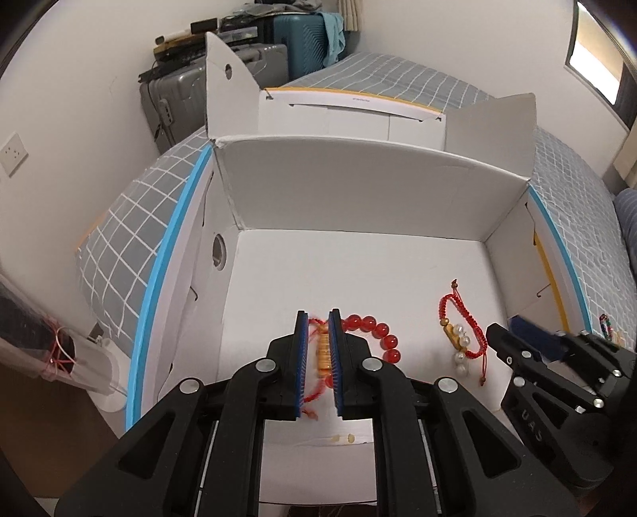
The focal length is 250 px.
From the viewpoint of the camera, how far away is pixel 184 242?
139 mm

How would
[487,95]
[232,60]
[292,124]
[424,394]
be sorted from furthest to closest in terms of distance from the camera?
[487,95] > [292,124] > [232,60] > [424,394]

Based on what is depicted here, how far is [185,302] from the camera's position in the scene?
148 mm

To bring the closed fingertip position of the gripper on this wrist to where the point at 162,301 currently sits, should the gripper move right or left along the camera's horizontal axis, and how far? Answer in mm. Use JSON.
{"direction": "left", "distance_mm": 85}

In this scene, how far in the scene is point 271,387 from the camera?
6.5cm

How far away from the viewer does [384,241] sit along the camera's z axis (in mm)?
274

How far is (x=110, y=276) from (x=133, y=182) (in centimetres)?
19.4

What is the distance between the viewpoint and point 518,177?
0.612 feet

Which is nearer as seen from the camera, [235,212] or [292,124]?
[235,212]

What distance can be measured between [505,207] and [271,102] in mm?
386

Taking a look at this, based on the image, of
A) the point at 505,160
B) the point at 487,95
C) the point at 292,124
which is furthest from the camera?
the point at 487,95

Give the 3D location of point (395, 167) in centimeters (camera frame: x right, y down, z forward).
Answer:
(7.0, -8.4, 19.9)

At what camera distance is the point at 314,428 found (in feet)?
0.569

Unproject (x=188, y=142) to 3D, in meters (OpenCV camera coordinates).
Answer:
(-0.243, -0.226, 0.381)

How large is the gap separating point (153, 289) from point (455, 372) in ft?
0.853

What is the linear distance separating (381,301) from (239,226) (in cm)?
17.3

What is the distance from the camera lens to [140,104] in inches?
19.02

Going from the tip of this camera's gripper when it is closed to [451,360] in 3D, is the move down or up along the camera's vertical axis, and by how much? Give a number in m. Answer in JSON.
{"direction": "down", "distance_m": 0.064}

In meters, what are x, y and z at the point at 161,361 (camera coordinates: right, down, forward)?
(-0.087, 0.056, 0.108)

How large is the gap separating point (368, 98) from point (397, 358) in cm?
40.0

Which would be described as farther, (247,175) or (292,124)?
(292,124)

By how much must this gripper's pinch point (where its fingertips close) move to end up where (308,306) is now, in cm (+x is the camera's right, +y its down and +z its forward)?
(-0.7, 0.8, 10.1)

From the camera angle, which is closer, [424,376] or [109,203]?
[424,376]

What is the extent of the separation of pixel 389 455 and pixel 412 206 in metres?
0.239

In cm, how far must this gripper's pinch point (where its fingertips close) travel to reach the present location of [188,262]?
9.2

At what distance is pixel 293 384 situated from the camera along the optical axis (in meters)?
0.067

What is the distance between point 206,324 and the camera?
181 millimetres
